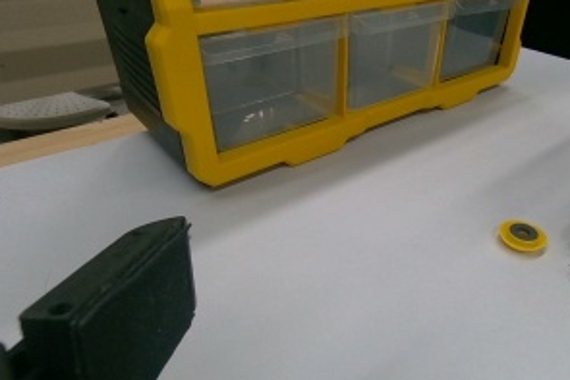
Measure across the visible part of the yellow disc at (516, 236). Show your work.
True size ≈ 2.9 cm
Opposite edges: (499, 236), (545, 236)
Apparent size = 545 - 499 = 46 px
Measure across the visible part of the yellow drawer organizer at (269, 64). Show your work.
True size ≈ 38.1 cm
Opposite edges: (122, 81), (499, 81)
Apparent size = 499 - 122 = 377 px
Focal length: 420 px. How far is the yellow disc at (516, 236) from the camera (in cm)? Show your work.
Depth = focal length × true size / apparent size = 420 × 2.9 / 46 = 26.5 cm
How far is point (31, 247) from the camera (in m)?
0.253
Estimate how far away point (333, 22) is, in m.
0.301
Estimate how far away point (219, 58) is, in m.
0.256
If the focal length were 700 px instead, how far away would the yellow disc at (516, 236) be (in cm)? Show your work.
Depth = focal length × true size / apparent size = 700 × 2.9 / 46 = 44.1 cm
